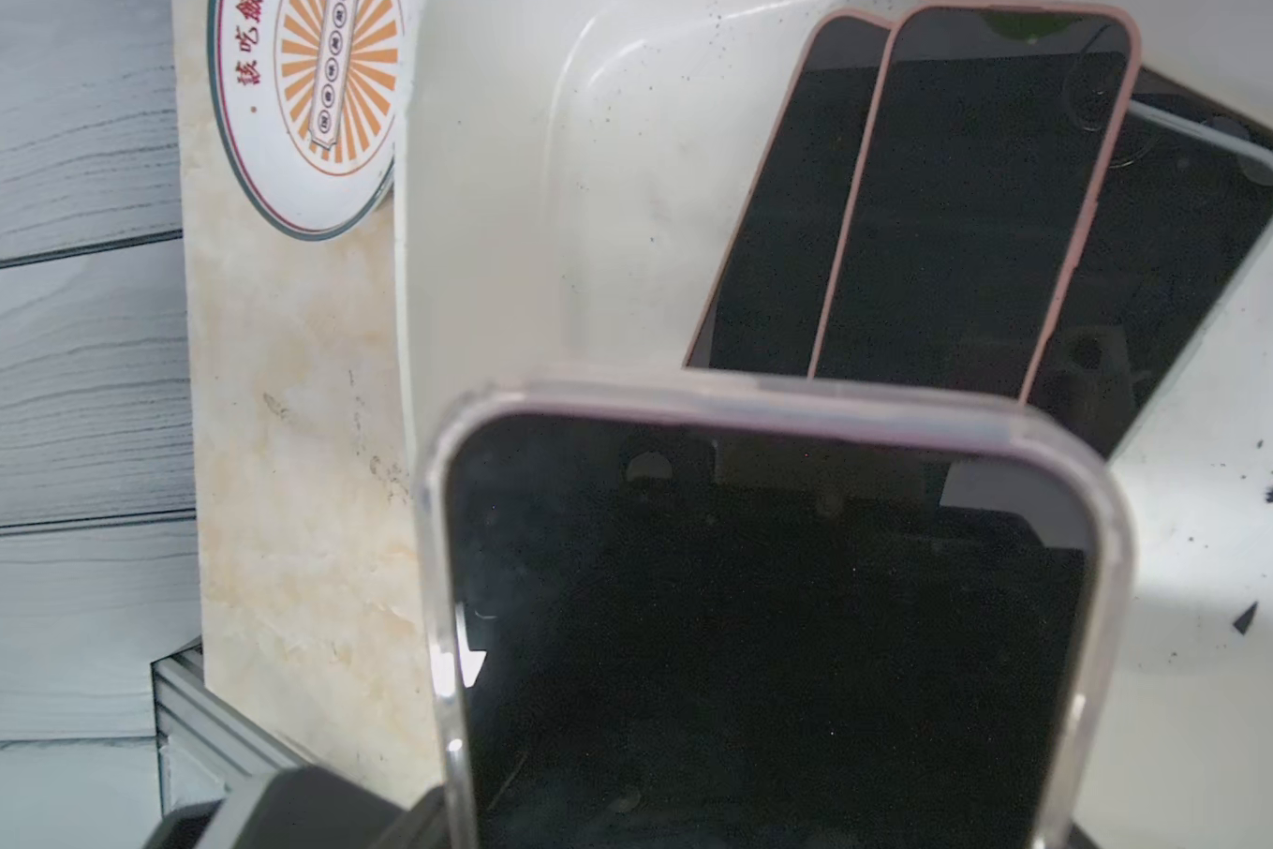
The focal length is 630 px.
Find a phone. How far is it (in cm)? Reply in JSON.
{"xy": [1004, 87], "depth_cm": 18.9}
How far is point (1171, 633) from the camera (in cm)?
21.8
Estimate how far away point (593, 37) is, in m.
0.273
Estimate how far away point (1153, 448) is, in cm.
21.3
